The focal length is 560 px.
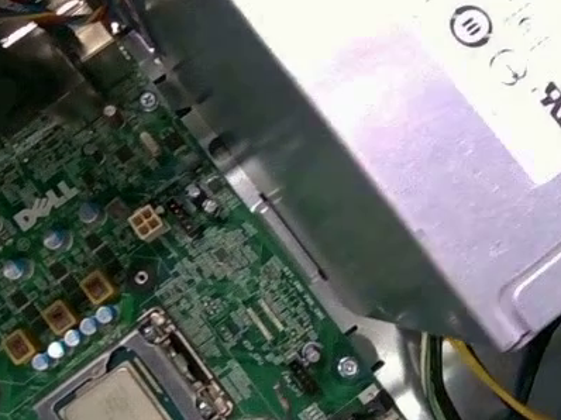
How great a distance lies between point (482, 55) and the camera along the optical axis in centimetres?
8.4

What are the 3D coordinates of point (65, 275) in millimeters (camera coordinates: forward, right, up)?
(219, -85, -26)

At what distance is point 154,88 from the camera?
23.3 cm

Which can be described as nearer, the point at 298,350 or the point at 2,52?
the point at 2,52

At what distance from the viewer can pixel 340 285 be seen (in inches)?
8.18

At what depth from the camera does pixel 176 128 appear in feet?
0.753

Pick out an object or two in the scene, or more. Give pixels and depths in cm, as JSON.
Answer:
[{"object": "cpu", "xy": [114, 417], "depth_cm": 20.6}]

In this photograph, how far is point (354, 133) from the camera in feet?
0.270

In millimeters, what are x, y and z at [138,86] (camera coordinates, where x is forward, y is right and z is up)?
(232, -58, 50)

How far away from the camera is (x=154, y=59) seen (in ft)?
0.795

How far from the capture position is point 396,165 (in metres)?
0.081

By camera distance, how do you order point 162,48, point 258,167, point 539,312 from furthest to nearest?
point 162,48
point 258,167
point 539,312

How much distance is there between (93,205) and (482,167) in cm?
17.0

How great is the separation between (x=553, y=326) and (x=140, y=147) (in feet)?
0.605

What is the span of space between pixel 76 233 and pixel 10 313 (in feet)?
0.132

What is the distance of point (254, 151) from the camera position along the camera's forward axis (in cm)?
17.0
